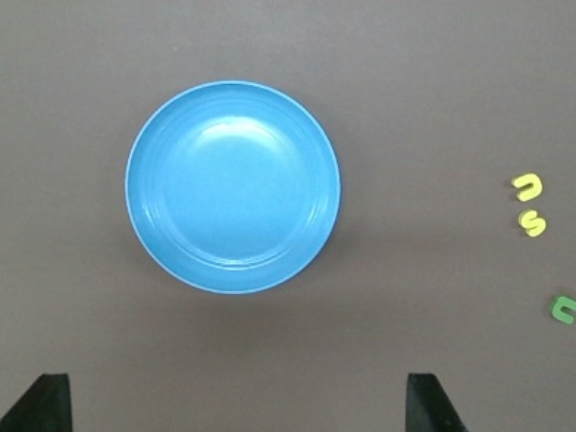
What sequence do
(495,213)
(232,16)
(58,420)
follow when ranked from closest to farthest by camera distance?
(58,420), (232,16), (495,213)

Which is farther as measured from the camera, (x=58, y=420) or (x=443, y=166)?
(x=443, y=166)

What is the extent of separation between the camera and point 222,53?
0.52m

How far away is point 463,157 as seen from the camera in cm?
54.3

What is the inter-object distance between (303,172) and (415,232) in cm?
12.3

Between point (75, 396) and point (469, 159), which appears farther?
point (75, 396)

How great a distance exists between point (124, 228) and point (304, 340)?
208 mm

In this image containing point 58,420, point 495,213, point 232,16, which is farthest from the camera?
point 495,213

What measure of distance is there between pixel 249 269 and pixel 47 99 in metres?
0.25

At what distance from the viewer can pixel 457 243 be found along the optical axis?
0.56 metres

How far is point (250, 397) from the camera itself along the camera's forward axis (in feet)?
1.91

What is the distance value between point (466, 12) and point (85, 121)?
1.223 ft

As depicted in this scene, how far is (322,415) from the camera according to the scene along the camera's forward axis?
1.926ft

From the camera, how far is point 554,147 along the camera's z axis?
542mm

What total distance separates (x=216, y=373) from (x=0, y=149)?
1.000 ft

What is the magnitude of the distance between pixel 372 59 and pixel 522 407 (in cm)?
37.6

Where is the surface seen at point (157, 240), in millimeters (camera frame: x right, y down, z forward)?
(-123, 22, 538)

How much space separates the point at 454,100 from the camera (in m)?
0.53

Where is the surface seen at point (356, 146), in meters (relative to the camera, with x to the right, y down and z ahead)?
(0.065, -0.067, 0.540)

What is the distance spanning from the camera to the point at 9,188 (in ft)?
1.79

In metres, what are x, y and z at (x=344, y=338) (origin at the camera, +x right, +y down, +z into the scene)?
(0.055, 0.120, 0.573)

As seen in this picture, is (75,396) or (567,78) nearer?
(567,78)

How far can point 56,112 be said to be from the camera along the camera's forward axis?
0.53 m
